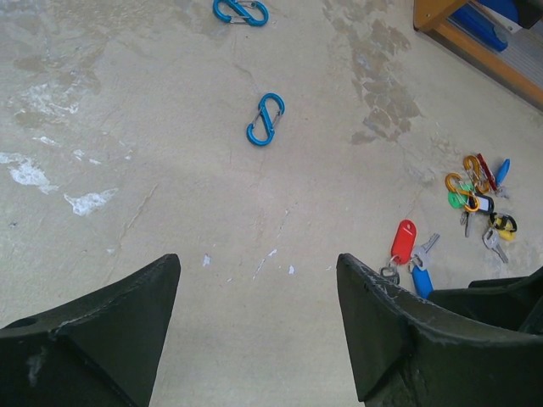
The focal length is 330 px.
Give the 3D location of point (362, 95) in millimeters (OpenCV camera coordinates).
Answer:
(90, -115, 342)

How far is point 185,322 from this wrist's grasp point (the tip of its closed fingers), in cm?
11.1

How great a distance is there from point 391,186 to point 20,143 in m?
0.31

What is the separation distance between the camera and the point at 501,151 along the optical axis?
1.454 ft

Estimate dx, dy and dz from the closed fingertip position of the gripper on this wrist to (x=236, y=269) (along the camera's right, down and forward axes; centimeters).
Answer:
(-2.2, 2.3, 10.2)

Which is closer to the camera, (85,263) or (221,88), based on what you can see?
(85,263)

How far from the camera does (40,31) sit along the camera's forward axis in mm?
216

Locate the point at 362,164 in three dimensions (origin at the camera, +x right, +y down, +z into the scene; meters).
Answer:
(0.086, -0.041, 0.326)

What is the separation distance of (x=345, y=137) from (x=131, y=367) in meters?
0.28

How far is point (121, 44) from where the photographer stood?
0.784 ft

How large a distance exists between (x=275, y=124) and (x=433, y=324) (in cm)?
23.9

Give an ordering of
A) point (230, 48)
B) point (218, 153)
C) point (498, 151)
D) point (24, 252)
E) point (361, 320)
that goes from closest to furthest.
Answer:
1. point (361, 320)
2. point (24, 252)
3. point (218, 153)
4. point (230, 48)
5. point (498, 151)

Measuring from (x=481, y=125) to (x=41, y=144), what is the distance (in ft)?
1.58

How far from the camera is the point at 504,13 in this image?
41.5cm

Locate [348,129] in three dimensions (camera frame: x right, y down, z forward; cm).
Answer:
(7.1, -7.6, 32.5)

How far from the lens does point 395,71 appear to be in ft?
1.22

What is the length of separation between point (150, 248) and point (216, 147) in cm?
9.1

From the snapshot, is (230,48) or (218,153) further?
(230,48)

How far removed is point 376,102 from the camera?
0.35 metres

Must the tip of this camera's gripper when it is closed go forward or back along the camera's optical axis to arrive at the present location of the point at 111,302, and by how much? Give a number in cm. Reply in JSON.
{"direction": "back", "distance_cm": 6.1}

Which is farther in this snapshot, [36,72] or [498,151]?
[498,151]

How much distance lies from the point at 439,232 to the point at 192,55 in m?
0.30

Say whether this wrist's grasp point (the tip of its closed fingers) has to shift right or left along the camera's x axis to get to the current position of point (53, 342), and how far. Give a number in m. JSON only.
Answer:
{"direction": "left", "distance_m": 0.034}

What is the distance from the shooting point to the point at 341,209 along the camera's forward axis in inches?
11.99

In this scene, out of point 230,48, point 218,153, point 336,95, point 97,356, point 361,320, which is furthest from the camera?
point 336,95

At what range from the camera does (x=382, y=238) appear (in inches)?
12.64

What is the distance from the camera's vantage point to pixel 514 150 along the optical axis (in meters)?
0.46
